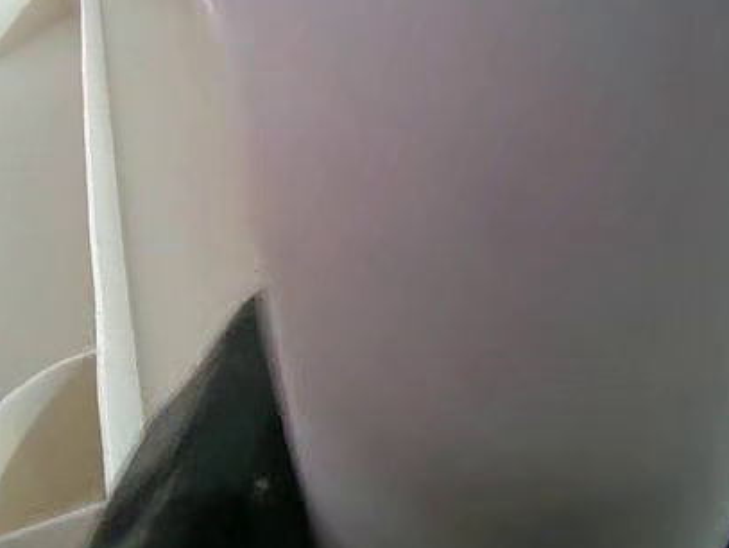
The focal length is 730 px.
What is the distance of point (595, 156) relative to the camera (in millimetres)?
44

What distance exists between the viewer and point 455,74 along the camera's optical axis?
43 mm

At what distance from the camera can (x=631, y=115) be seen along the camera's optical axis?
43mm

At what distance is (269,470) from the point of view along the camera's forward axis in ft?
0.20

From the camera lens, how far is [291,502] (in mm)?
63

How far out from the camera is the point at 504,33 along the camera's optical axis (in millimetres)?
41

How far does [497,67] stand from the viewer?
0.139ft

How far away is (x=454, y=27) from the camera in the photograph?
1.64 inches

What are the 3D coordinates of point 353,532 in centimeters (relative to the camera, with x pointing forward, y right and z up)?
(6.2, -0.1, -2.1)

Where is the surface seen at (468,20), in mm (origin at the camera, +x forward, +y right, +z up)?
(41, 6, 15)

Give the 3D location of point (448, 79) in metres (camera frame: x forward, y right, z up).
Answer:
(0.043, 0.005, 0.012)

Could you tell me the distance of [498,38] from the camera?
0.135 ft
